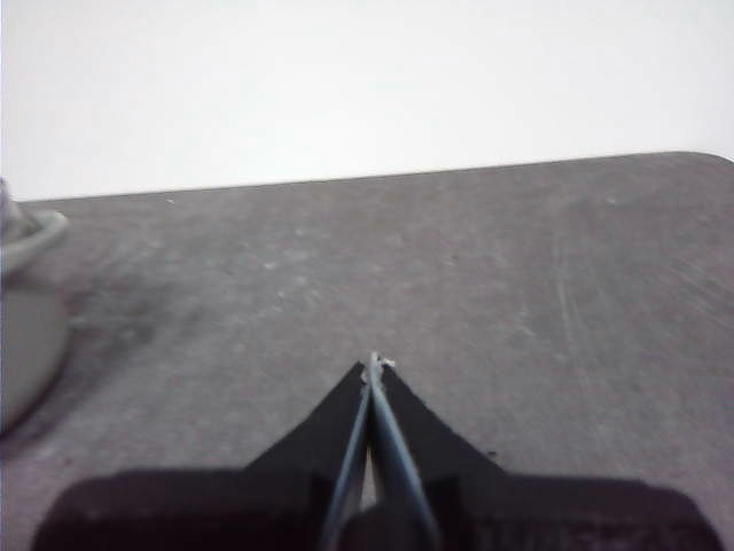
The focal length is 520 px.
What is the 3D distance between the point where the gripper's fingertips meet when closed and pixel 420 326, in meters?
0.28

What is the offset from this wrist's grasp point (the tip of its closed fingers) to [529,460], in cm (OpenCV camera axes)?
(8.4, 7.7, 15.1)

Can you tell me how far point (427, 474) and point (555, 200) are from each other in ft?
1.92

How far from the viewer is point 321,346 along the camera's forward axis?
0.40m

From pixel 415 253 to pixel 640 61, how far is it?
412 mm

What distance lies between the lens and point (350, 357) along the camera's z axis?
0.38 metres

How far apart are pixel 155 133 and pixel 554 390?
25.66 inches

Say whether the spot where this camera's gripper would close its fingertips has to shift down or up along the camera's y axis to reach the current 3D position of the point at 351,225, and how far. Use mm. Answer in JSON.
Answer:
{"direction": "up", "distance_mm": 82}

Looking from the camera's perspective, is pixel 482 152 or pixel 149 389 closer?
pixel 149 389

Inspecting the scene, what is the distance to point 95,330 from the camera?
44.4cm

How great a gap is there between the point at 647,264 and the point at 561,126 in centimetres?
31.7

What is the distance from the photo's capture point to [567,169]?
2.329 ft

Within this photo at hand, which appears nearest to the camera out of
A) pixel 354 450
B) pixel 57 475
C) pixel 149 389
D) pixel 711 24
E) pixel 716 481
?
pixel 354 450

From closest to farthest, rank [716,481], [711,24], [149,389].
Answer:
[716,481] → [149,389] → [711,24]

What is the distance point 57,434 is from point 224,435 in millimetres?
111

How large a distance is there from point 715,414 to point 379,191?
0.49 meters

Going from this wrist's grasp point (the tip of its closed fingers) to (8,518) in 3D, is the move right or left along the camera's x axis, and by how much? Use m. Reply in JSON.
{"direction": "left", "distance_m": 0.199}

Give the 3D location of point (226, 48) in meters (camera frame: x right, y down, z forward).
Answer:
(-0.196, -0.294, 0.679)

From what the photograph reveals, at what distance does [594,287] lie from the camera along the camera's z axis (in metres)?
0.43

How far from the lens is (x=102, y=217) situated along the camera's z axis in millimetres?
702

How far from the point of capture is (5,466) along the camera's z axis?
1.023 feet

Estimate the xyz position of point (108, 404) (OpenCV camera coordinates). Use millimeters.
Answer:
(-183, 89, 355)

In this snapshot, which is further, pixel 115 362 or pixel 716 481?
pixel 115 362

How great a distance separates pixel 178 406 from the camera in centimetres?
34.7

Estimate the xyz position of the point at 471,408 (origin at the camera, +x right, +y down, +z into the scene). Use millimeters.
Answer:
(60, 84, 324)

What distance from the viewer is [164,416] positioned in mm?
341
